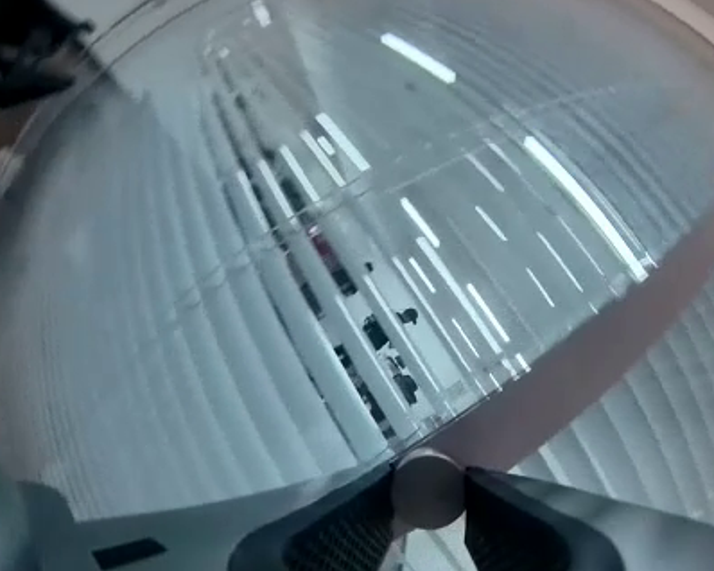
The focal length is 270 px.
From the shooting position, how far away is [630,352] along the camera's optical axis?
8.3 cm

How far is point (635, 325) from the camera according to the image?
85 millimetres

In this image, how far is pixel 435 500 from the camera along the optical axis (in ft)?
0.26

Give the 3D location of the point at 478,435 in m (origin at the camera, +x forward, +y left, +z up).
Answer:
(0.093, -0.048, -0.062)

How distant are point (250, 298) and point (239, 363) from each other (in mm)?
40

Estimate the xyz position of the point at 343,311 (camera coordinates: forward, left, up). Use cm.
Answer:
(15.8, 0.8, -1.5)

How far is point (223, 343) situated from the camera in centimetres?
16.9

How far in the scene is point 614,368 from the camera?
0.08 metres

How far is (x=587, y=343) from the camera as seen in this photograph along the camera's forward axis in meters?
0.09

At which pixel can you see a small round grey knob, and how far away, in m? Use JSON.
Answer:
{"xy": [429, 487], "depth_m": 0.081}

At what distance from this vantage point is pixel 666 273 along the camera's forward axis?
0.09 metres

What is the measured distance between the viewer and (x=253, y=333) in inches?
6.55
